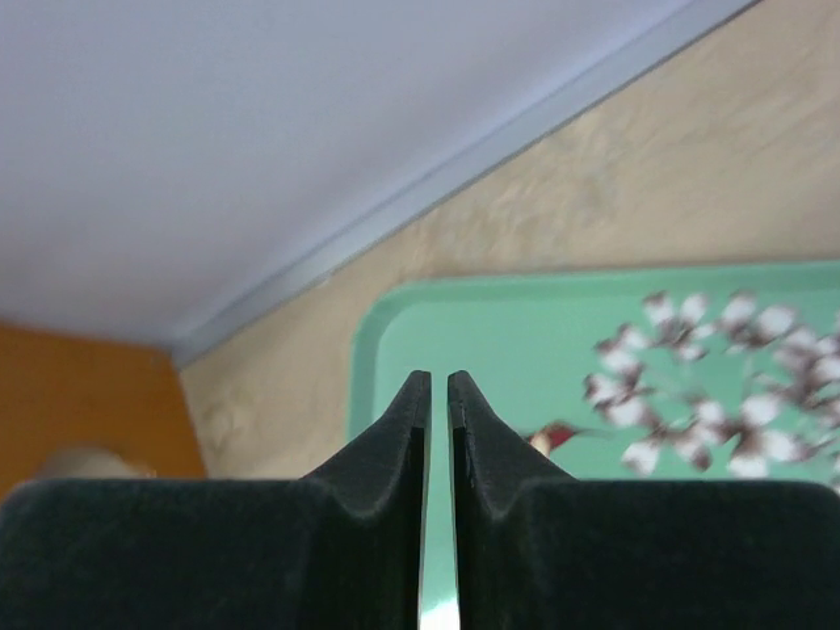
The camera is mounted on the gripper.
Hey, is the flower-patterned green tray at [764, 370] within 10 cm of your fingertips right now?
Nope.
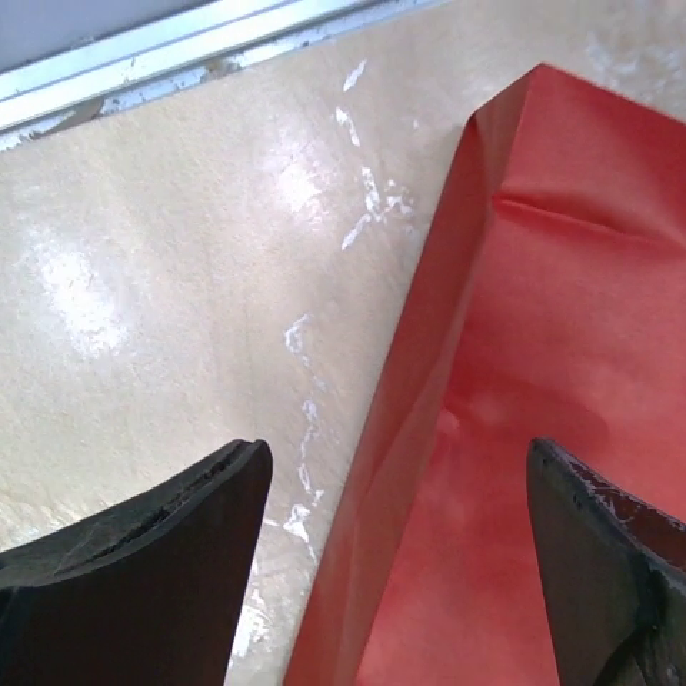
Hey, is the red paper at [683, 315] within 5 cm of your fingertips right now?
Nope.
